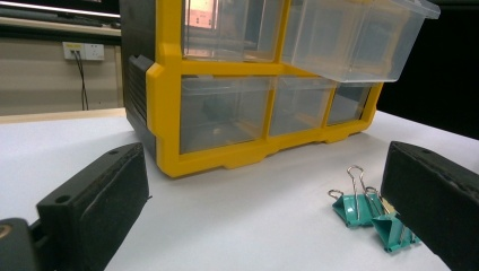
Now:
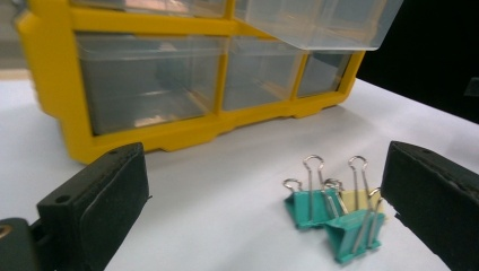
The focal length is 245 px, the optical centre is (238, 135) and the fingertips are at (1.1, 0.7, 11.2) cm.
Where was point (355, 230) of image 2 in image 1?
[400, 223]
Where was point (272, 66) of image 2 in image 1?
[302, 101]
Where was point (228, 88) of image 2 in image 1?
[273, 117]
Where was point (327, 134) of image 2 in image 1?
[356, 156]
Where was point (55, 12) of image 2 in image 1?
[174, 63]
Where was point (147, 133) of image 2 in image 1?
[213, 153]
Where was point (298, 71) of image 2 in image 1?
[328, 103]
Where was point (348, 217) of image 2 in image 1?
[392, 214]
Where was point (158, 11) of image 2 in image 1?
[231, 60]
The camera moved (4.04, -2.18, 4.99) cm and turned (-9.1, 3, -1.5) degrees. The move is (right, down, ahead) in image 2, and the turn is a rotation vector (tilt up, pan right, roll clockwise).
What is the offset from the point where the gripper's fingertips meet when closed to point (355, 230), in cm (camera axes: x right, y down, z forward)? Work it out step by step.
Match in image 1: (400, 223)
Lens distortion: small
Corrected for the turn = (400, 223) rotated by (9.1, -3, 1.5) degrees = (374, 183)
Parallax in y = 183 − 230 = -47 px
Pixels from centre = 183 − 135 = 48 px
Depth = (focal length × move down − pixels from centre × move ahead) / parallax = (245 × (-2.18) − 48 × 4.99) / (-47) = (-534.1 − 239.52) / (-47) = -773.62 / (-47) = 16.5 cm
Right of the camera = (x − centre x) × depth / focal length = (355 − 238) × 16.5 / 245 = 7.9 cm
Down from the camera = (y − centre y) × depth / focal length = (230 − 135) × 16.5 / 245 = 6.4 cm
Offset = (right, down, depth) − fingertips = (7.9, 6.4, 16.5) − (1.1, 0.7, 11.2) = (6.8, 5.7, 5.3) cm
Between the fingers? no
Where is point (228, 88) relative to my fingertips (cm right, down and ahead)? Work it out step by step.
Match in image 1: (273, 117)
Lens distortion: small
Corrected for the turn = (273, 117) rotated by (9.1, -3, 1.5) degrees = (262, 78)
Parallax in x = 262 − 228 = 34 px
Pixels from centre = 262 − 238 = 24 px
Depth = (focal length × move right − pixels from centre × move ahead) / parallax = (245 × 4.04 − 24 × 4.99) / 34 = (989.8 − 119.76) / 34 = 870.04 / 34 = 25.6 cm
Right of the camera = (x − centre x) × depth / focal length = (228 − 238) × 25.6 / 245 = -1.0 cm
Down from the camera = (y − centre y) × depth / focal length = (88 − 135) × 25.6 / 245 = -4.9 cm
Offset = (right, down, depth) − fingertips = (-1.0, -4.9, 25.6) − (1.1, 0.7, 11.2) = (-2.1, -5.6, 14.4) cm
Between the fingers? no
